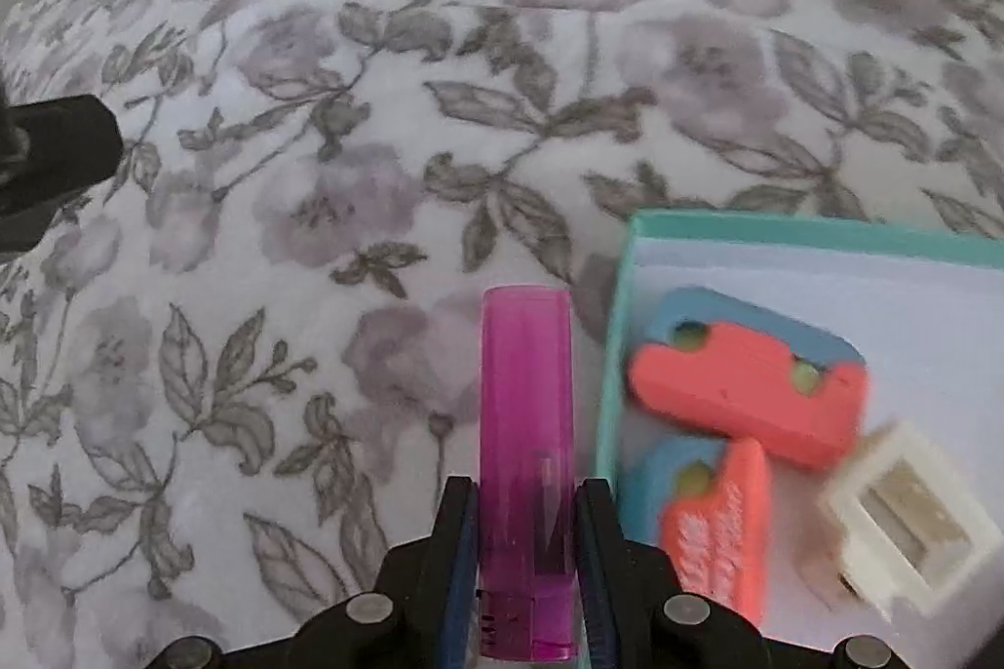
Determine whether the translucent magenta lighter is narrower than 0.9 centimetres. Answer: no
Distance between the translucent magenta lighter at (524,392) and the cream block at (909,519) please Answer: 11.4 centimetres
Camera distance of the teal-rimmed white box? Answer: 16.3 centimetres
